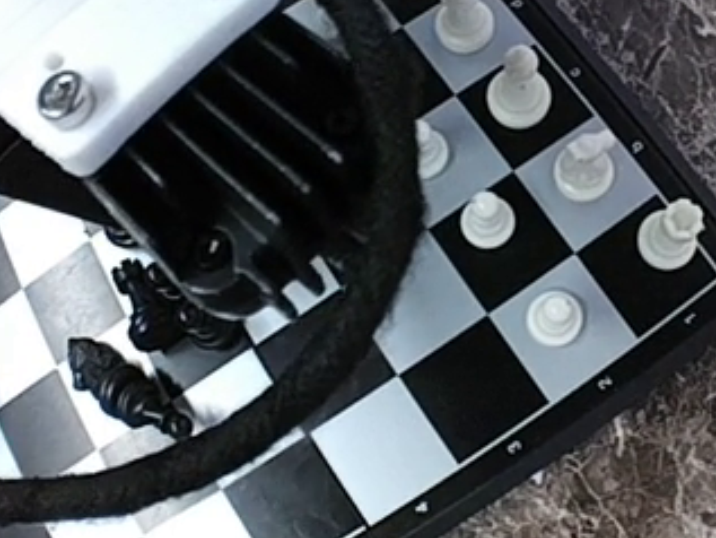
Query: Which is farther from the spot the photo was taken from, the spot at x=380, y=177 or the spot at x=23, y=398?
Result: the spot at x=23, y=398
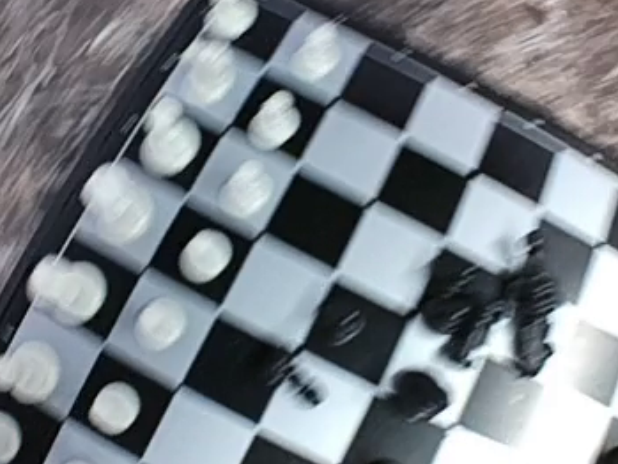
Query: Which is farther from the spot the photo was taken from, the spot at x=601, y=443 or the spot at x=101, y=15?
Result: the spot at x=101, y=15
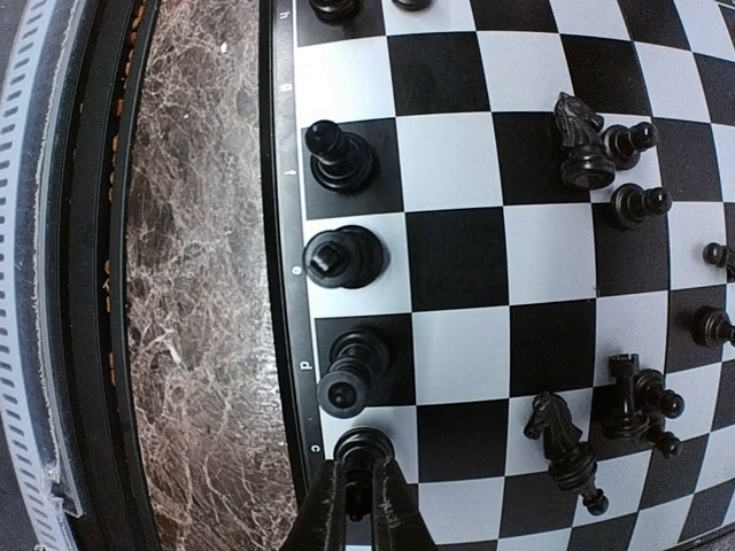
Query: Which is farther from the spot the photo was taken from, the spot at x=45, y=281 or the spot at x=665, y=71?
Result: the spot at x=45, y=281
